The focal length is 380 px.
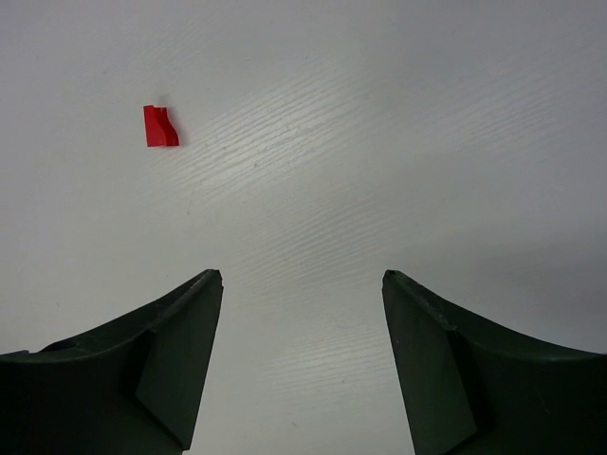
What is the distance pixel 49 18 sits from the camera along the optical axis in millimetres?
330

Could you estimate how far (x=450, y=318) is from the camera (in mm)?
91

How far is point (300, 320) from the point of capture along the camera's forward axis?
0.285 metres

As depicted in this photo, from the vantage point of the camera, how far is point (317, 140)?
10.13 inches

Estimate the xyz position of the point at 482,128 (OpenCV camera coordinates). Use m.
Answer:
(0.107, -0.058, 0.219)

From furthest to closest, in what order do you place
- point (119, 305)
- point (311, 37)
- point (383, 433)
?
point (119, 305) > point (383, 433) > point (311, 37)

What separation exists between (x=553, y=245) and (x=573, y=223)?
0.053 ft

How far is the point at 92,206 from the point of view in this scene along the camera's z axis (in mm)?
347

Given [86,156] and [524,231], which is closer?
[524,231]

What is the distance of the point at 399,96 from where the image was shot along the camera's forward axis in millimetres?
233

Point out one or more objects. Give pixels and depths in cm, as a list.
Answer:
- loose red brick [159,126]: 28.7 cm

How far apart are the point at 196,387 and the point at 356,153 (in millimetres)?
178

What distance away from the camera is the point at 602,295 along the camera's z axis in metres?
0.210

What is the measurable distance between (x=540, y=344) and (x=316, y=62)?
0.224m

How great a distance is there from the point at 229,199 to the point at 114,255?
13.9cm

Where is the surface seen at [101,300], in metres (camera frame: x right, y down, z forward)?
(-0.194, 0.074, 0.363)

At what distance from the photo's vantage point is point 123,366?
0.239 ft

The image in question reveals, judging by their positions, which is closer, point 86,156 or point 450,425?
point 450,425
